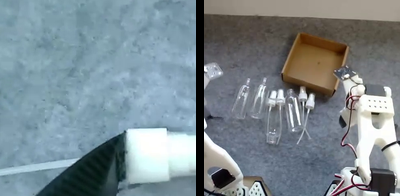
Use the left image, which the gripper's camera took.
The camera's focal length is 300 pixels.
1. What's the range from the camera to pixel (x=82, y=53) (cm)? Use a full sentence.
The distance between the lens and pixel (x=82, y=53) is 13 cm.
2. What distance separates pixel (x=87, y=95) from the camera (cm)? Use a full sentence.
The estimated depth of pixel (x=87, y=95) from the camera is 14 cm.
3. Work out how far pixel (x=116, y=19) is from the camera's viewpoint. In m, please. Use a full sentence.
The camera is separated from pixel (x=116, y=19) by 0.12 m.
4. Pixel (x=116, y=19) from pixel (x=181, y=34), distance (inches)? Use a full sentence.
The distance separating pixel (x=116, y=19) and pixel (x=181, y=34) is roughly 1 in.
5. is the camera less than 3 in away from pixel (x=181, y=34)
no
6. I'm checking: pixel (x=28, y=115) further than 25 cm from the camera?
no
